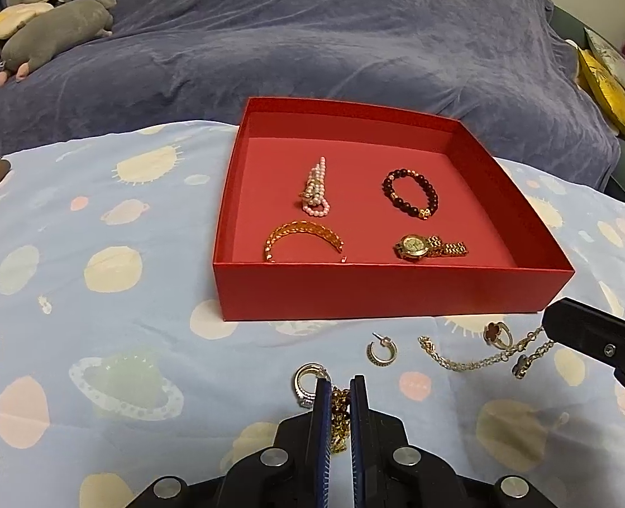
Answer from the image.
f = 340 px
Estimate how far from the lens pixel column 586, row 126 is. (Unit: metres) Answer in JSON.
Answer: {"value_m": 0.847}
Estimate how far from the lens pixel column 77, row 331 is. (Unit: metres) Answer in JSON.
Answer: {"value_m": 0.179}
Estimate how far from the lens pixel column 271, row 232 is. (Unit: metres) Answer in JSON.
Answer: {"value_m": 0.259}
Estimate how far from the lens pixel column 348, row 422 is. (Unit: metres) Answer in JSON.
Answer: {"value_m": 0.112}
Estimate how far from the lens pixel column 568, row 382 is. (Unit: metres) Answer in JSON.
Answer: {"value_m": 0.189}
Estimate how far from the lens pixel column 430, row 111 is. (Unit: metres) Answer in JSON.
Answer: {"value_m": 0.782}
